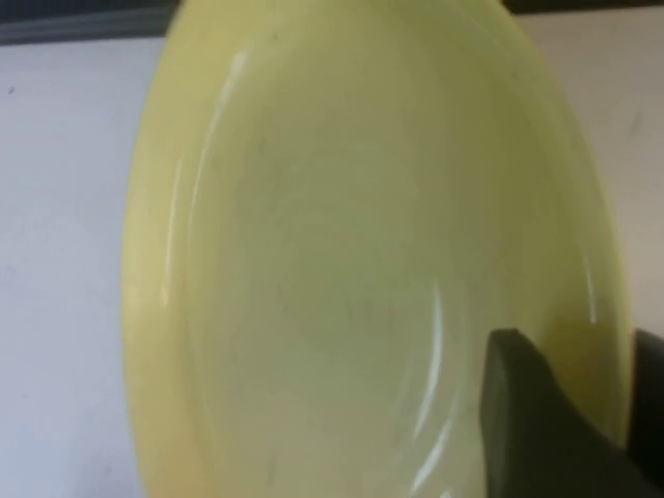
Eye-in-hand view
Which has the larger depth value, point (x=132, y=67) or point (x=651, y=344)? point (x=132, y=67)
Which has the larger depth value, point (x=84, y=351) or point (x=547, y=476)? point (x=84, y=351)
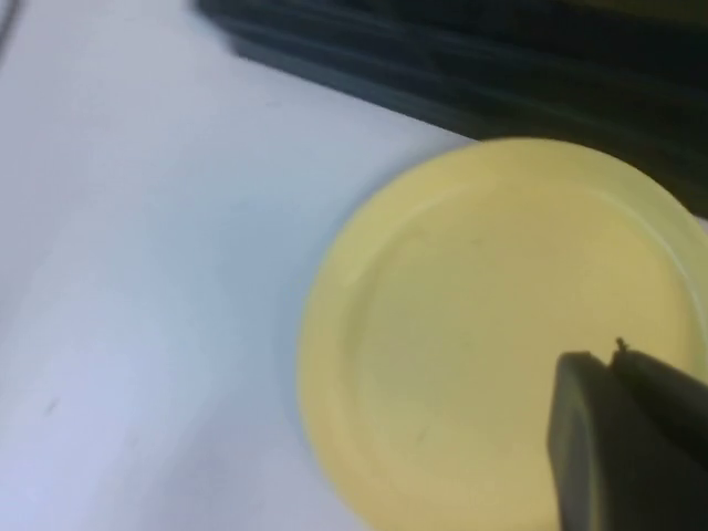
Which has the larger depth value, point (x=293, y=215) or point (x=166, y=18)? point (x=166, y=18)
